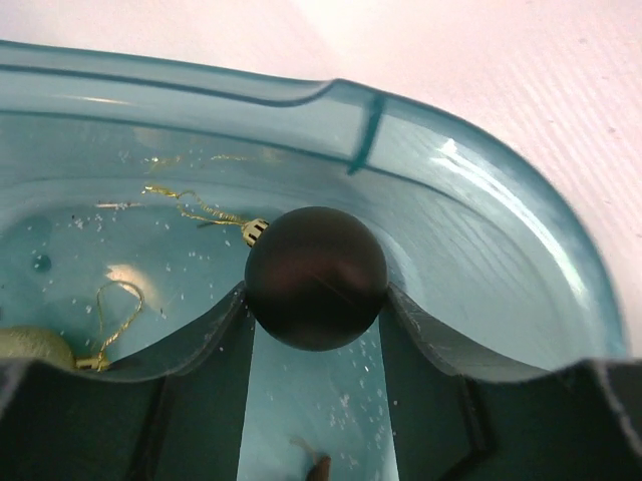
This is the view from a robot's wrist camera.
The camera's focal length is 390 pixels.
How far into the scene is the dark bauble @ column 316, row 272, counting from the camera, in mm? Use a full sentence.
From the lens, the dark bauble @ column 316, row 272 is about 117 millimeters away.
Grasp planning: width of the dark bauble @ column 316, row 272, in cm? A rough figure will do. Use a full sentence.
The real-world width of the dark bauble @ column 316, row 272 is close to 5 centimeters.
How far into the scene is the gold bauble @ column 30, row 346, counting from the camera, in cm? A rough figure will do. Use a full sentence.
The gold bauble @ column 30, row 346 lies at roughly 14 centimeters from the camera.
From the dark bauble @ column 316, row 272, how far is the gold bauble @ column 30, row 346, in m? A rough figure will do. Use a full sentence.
A string stretched from the dark bauble @ column 316, row 272 to the gold bauble @ column 30, row 346 would measure 0.11 meters.
